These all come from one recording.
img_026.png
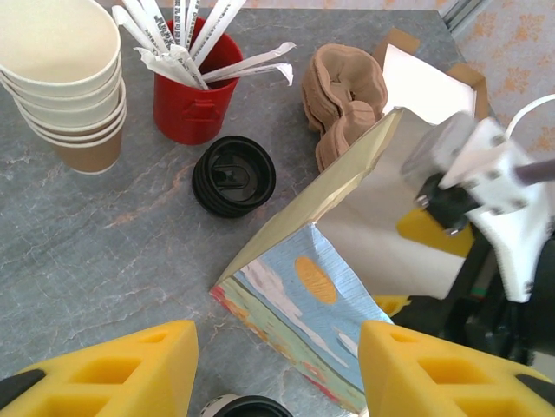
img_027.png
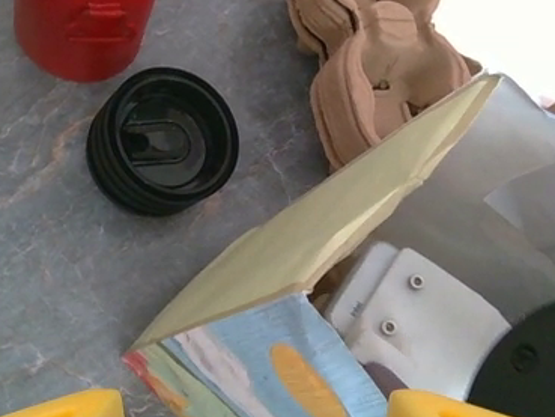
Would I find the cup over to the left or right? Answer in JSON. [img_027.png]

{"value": "left"}

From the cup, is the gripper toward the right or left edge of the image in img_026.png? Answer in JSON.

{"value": "right"}

